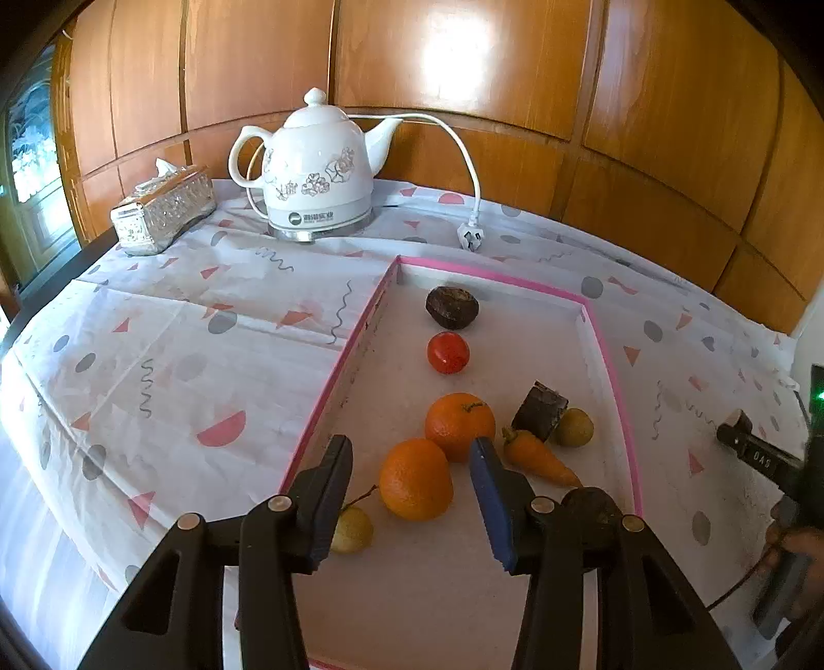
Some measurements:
If a torch held at the camera lights two identical objects, which ends up lit more strongly, the white teapot or the orange at (x=416, y=480)?
the orange

To carry the tomato at (x=447, y=352) over to the white teapot, should the arm head toward the right side of the frame?
no

In a y-up frame laid over the photo, is the y component of the offset vector from the white teapot toward the orange at (x=416, y=480) positive or negative?
negative

Suppose the image is a map with north at the top. Is the tomato at (x=447, y=352) north of the white teapot?
no

If the wrist camera were rolled a half turn about its viewing axis before the shot, which side of the tomato at (x=447, y=352) would the white teapot appear on, left or right?
right

